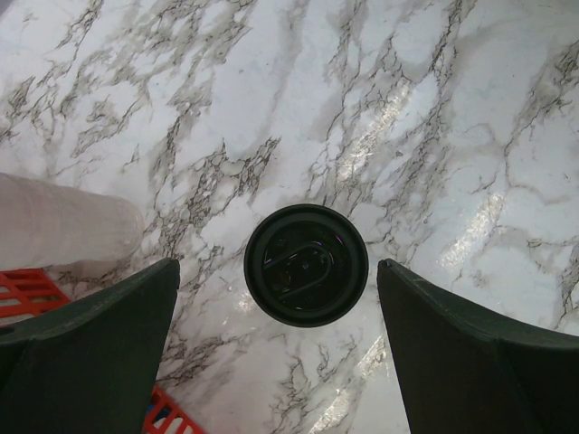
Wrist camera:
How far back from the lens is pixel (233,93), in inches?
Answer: 14.2 inches
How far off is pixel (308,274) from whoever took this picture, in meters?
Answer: 0.244 meters
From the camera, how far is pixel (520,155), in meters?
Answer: 0.336 meters
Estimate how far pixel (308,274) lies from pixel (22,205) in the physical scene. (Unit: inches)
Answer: 7.3 inches
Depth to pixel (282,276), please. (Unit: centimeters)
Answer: 24.4 centimeters
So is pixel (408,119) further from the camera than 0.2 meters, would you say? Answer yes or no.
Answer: yes
